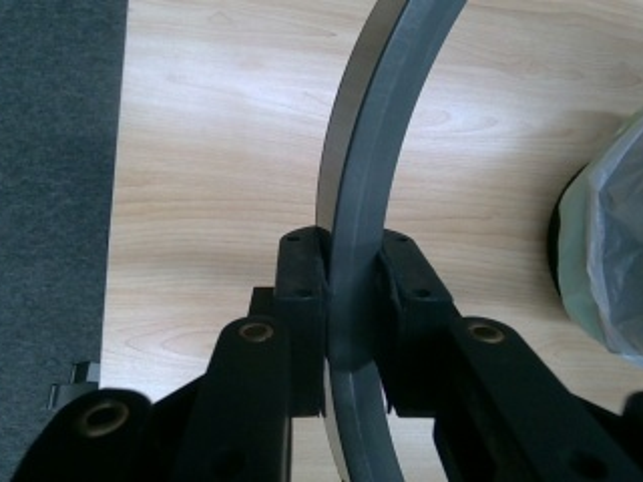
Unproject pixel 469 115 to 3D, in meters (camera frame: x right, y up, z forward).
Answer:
(0.141, 0.120, 0.425)

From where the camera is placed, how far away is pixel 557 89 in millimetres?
447

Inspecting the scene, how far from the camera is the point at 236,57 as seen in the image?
377 mm

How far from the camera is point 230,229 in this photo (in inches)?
14.68

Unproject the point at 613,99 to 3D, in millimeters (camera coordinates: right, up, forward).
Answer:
(300, 146, 461)

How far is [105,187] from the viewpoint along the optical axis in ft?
3.014

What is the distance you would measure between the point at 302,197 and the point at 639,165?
0.840ft

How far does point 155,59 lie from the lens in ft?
1.186

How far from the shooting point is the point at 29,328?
88.2cm

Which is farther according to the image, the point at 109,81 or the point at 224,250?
the point at 109,81

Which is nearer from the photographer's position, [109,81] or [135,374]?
[135,374]

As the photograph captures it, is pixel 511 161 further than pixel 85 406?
Yes

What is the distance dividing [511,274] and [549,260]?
0.044 m

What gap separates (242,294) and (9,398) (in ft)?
2.678

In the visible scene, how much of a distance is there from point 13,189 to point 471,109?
2.998 feet

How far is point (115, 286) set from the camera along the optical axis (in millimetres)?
351

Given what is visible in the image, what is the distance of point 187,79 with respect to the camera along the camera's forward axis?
367 millimetres
